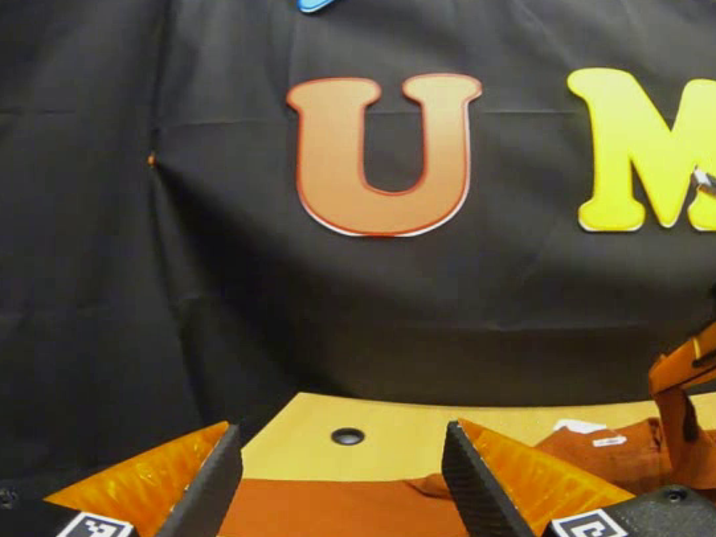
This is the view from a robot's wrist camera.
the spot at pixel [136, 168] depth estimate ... 67 centimetres
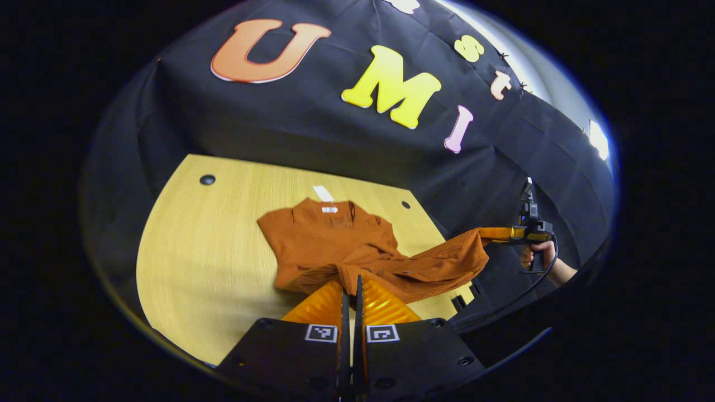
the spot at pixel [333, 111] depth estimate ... 51 centimetres
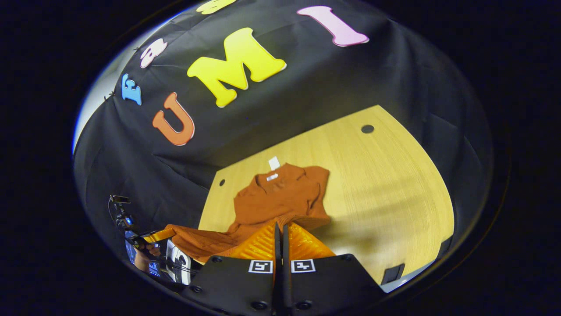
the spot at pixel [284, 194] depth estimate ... 50 centimetres
